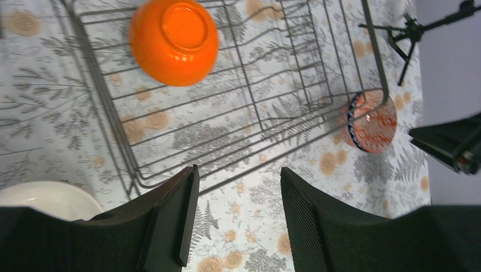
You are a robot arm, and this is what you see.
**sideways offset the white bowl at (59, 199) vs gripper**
Roughly 0.208 m left.

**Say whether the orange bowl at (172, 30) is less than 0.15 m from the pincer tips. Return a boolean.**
false

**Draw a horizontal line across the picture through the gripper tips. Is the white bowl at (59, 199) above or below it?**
The white bowl at (59, 199) appears below the gripper tips in the picture.

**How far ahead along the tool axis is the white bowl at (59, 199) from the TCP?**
Close to 0.042 m.

